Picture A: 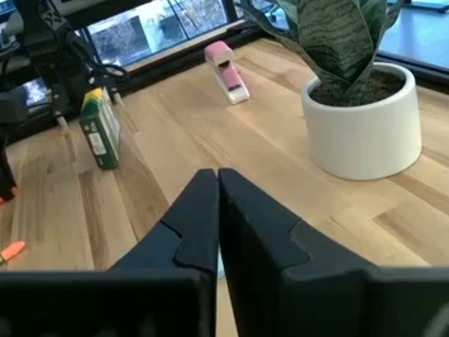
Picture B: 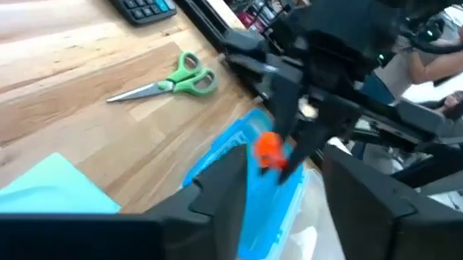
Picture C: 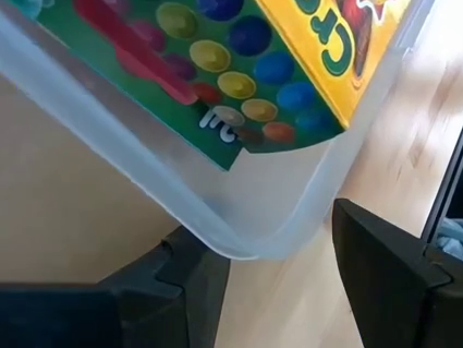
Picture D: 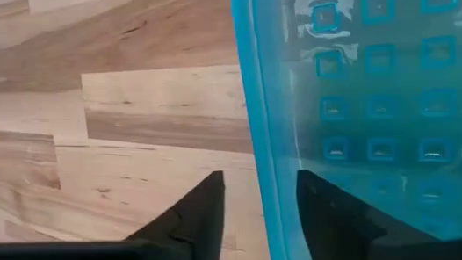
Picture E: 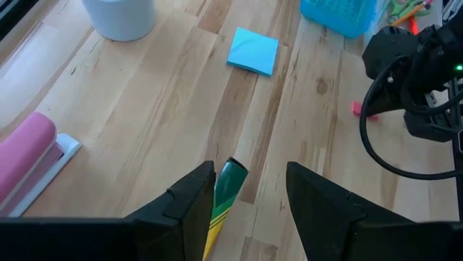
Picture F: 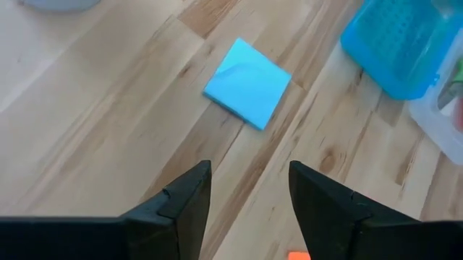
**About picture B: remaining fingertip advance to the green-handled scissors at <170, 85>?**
30.3cm.

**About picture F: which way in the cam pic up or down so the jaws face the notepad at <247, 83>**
Up.

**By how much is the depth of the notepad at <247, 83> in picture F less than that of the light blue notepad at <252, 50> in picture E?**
13.9cm.

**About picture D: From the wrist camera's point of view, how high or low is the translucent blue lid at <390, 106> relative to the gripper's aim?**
Up 2.7cm.

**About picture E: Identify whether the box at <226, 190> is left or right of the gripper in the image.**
Left.

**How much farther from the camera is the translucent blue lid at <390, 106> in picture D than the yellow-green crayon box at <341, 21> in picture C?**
2.7cm.

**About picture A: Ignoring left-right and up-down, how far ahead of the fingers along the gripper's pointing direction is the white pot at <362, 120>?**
21.8cm.

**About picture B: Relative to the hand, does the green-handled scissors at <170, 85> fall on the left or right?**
Left.

